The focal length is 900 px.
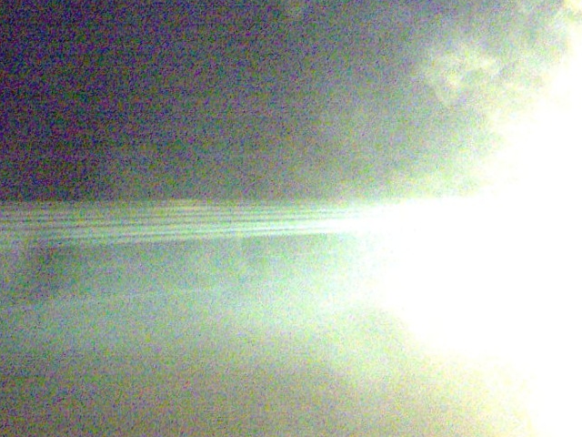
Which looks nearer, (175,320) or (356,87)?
(175,320)

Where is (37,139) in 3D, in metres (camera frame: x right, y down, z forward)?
(-6.17, -1.85, 21.47)

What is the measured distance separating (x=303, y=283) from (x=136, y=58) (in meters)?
14.8

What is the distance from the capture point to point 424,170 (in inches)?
1269

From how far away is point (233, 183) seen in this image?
26030 millimetres

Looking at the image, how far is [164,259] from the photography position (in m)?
16.4

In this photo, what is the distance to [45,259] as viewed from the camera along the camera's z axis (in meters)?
14.7

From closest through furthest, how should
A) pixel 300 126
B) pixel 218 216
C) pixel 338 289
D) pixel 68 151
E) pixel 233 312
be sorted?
pixel 233 312 → pixel 338 289 → pixel 218 216 → pixel 68 151 → pixel 300 126

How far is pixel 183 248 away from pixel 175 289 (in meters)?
4.87

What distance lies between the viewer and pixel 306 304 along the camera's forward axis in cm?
1100

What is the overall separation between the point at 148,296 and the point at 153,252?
5.52 metres

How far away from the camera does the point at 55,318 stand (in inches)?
364

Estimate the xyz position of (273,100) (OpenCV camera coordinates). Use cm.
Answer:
(-63, -377, 3030)

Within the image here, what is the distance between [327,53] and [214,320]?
29.9 meters

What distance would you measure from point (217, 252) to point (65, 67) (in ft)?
56.8

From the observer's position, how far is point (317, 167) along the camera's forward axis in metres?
29.1

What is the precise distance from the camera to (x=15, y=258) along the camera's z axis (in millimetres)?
14194

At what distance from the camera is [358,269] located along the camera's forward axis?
1538cm

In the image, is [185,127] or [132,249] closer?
[132,249]

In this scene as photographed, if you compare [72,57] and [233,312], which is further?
[72,57]

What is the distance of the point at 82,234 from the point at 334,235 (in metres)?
7.58

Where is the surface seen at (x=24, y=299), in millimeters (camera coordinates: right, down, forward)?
(-3175, 947, 10496)

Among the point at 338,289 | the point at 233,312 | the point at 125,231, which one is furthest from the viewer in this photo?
the point at 125,231
